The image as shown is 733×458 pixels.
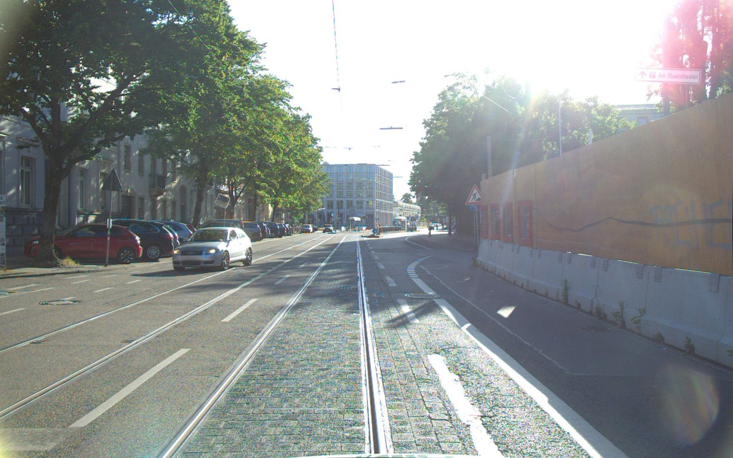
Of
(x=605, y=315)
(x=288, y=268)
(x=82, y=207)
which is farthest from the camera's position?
(x=82, y=207)

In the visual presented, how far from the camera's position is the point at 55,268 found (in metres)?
19.4

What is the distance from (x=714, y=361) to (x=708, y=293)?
86 cm

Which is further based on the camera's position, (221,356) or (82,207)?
(82,207)

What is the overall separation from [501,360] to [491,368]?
36 cm

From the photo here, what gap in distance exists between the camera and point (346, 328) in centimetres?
889

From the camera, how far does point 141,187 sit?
140 ft

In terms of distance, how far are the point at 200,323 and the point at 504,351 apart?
180 inches

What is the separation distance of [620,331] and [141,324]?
23.4 feet

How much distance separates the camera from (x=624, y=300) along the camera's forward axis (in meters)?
9.95

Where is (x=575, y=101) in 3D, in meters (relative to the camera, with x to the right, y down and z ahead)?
(11.68, -6.77, 35.40)

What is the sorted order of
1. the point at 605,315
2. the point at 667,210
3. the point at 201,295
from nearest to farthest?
the point at 667,210 → the point at 605,315 → the point at 201,295

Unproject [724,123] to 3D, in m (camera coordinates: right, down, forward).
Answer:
(4.15, -1.14, 7.26)

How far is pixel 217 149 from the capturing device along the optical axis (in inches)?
1591

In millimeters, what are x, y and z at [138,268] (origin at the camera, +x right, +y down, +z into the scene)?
(-8135, 1427, 21455)

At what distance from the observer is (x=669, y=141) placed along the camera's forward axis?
8.53m

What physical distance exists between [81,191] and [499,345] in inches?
1268

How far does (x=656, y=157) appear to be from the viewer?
8.94m

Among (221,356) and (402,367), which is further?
(221,356)

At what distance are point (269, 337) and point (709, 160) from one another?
598 cm

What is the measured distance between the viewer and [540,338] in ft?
27.3

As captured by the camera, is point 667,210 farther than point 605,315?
No

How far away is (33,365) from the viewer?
21.4 feet
